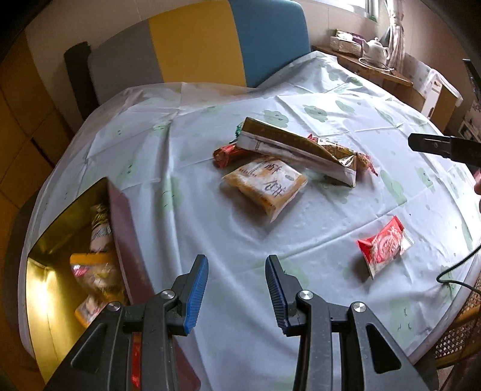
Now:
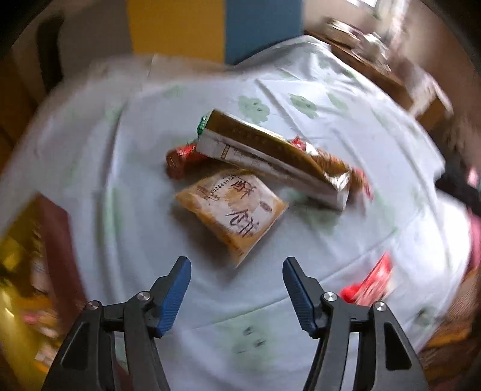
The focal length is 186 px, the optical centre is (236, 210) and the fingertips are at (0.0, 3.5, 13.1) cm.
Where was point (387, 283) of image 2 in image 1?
[400, 241]
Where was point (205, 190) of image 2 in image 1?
[245, 171]
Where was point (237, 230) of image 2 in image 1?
[270, 193]
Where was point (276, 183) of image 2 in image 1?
[297, 166]
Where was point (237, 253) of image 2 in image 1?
[271, 208]
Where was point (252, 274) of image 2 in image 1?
[284, 229]
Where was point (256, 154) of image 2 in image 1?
[280, 145]
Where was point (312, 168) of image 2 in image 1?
[322, 152]
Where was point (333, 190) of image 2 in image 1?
[340, 167]
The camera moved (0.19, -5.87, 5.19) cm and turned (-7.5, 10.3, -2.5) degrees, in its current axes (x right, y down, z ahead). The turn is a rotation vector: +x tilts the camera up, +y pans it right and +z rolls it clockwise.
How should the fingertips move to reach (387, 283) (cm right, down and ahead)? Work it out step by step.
Match in image 1: (400, 241)
Lens distortion: too large to triangulate
Depth by eye ≈ 13.9 cm
Right of the camera ≈ 16.3 cm
Down from the camera ≈ 7.9 cm
Offset = (right, down, depth) - fingertips = (16.3, 7.9, 13.9) - (0.0, 3.5, 13.1) = (16.3, 4.4, 0.8) cm
Would closing now pinch that exact spot? no
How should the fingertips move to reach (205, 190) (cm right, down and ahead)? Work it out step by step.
Match in image 1: (245, 171)
Lens distortion: small
Corrected for the turn = (245, 171) rotated by (7.5, -10.3, 2.5) degrees = (213, 144)
Parallax in y = 144 - 190 = -46 px
Pixels from centre = 144 - 210 = -66 px
Depth = (focal length * move down - pixels from centre * move ahead) / parallax = (186 * (-5.87) - (-66) * 5.19) / (-46) = (-1091.82 - (-342.54)) / (-46) = -749.28 / (-46) = 16.3 cm
Right of the camera = (x - centre x) * depth / focal length = (205 - 236) * 16.3 / 186 = -2.7 cm
Down from the camera = (y - centre y) * depth / focal length = (190 - 210) * 16.3 / 186 = -1.8 cm
Offset = (right, down, depth) - fingertips = (-2.7, -1.8, 16.3) - (0.0, 3.5, 13.1) = (-2.7, -5.3, 3.2) cm
Would closing now pinch that exact spot? no
